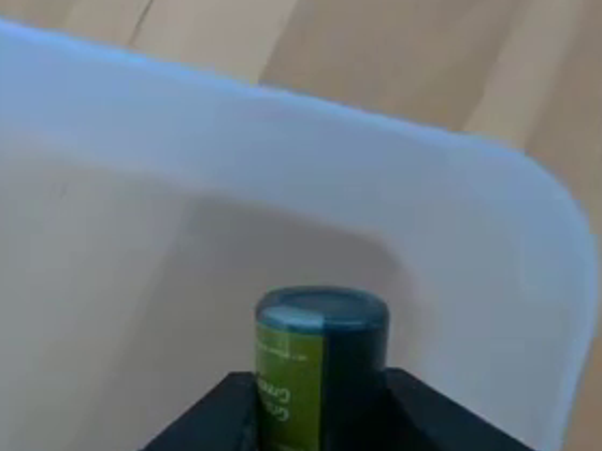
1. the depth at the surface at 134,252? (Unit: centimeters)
15 centimeters or so.
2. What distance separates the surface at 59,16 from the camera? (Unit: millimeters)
162 millimeters from the camera.
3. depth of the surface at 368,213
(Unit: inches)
Approximately 6 inches.
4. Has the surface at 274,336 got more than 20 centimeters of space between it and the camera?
nope
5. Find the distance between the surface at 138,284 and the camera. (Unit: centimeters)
Looks like 15 centimeters.
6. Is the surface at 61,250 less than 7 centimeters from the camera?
nope
